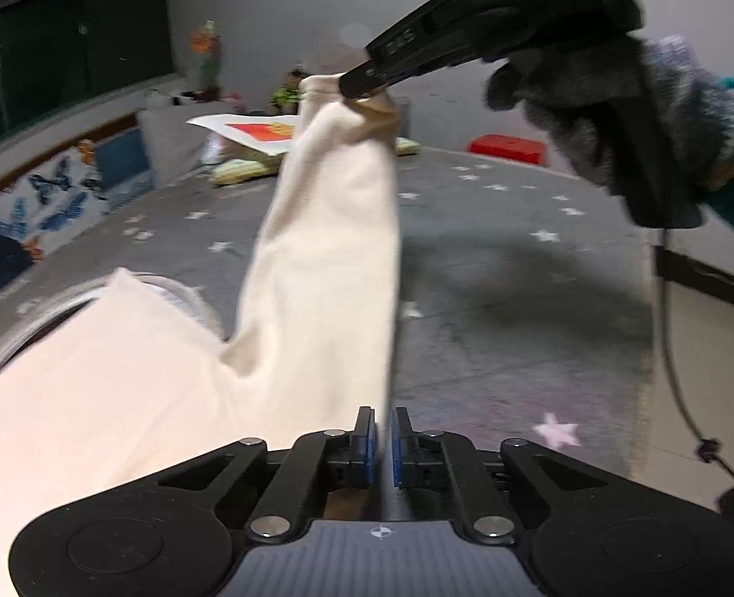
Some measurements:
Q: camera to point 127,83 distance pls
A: The depth is 2015 mm.
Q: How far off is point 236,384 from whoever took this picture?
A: About 190 mm.
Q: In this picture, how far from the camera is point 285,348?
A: Roughly 199 mm from the viewpoint.
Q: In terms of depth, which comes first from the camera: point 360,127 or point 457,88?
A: I'd say point 360,127.
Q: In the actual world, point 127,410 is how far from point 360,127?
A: approx 225 mm
